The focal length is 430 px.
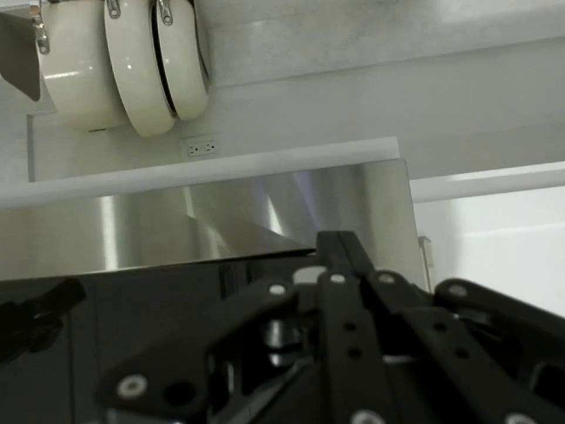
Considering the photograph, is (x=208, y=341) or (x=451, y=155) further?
(x=451, y=155)

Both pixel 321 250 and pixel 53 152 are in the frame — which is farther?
pixel 53 152

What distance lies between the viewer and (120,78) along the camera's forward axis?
78.4 centimetres

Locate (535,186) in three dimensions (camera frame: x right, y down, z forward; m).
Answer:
(0.381, -0.039, 0.678)

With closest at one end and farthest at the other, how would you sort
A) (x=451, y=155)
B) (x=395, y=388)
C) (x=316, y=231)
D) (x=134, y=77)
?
(x=395, y=388), (x=316, y=231), (x=134, y=77), (x=451, y=155)

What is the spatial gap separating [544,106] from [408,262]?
31.29 inches

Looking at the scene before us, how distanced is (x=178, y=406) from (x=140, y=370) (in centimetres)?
1.1

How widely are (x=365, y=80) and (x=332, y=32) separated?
0.143 meters

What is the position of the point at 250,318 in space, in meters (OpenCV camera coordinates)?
(-0.008, 0.026, 0.106)

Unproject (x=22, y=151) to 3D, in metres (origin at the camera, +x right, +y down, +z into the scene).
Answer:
(-0.666, -0.156, 1.068)

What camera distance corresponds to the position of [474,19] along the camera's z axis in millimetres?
1017

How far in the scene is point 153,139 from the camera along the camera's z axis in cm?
105.1

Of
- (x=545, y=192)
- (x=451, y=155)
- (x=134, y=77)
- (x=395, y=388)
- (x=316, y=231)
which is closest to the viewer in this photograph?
(x=395, y=388)

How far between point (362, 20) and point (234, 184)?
0.791 meters

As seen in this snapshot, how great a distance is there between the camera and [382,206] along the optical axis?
0.408 meters

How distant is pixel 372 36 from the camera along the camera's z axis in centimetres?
103.1

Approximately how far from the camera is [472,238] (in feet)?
2.197

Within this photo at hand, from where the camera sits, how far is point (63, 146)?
3.492 ft

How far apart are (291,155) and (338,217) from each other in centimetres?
8.0

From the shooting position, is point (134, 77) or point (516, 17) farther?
point (516, 17)

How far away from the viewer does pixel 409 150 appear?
3.286 ft

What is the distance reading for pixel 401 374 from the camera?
0.303ft

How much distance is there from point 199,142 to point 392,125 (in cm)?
45.7
